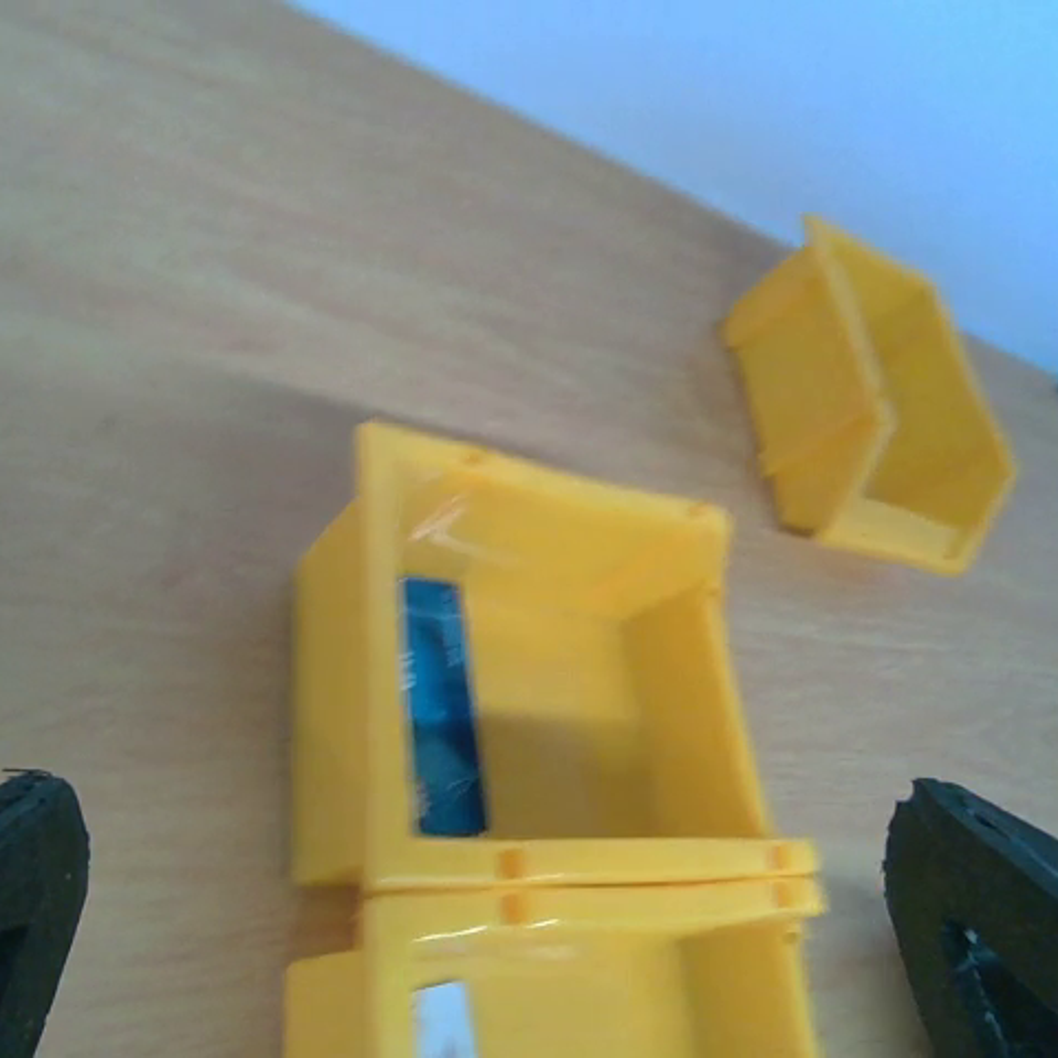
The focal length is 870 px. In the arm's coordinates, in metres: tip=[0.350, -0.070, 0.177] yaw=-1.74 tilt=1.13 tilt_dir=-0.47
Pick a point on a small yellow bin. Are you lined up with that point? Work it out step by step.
Small yellow bin: pixel (871, 413)
Spot straight below the gripper: (128, 970)
Gap right in the image ≈ 0.265 m
Gap up in the image ≈ 0.249 m
Image right, in the arm's axes = (cos(yaw), sin(yaw)) = (cos(-1.74), sin(-1.74)) = (-0.168, -0.986)
Image up, in the arm's axes = (-sin(yaw), cos(yaw)) = (0.986, -0.168)
Move = gap right * image right + gap up * image up = 0.265 * (-0.168, -0.986) + 0.249 * (0.986, -0.168) = (0.201, -0.303) m
New position = tip + move = (0.350, -0.070) + (0.201, -0.303) = (0.551, -0.373) m
Distance to move = sqrt(0.201^2 + (-0.303)^2) = 0.364 m
Lined up (within 0.02 m)? 0.364 >= 0.02, so no
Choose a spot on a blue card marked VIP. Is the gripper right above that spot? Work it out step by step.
Blue card marked VIP: pixel (435, 633)
Spot straight below the gripper: (128, 970)
Gap right in the image ≈ 0.072 m
Gap up in the image ≈ 0.107 m
Image right, in the arm's axes = (cos(yaw), sin(yaw)) = (cos(-1.74), sin(-1.74)) = (-0.168, -0.986)
Image up, in the arm's axes = (-sin(yaw), cos(yaw)) = (0.986, -0.168)
Move = gap right * image right + gap up * image up = 0.072 * (-0.168, -0.986) + 0.107 * (0.986, -0.168) = (0.093, -0.089) m
New position = tip + move = (0.350, -0.070) + (0.093, -0.089) = (0.443, -0.159) m
Distance to move = sqrt(0.093^2 + (-0.089)^2) = 0.129 m
Lined up (within 0.02 m)? 0.129 >= 0.02, so no
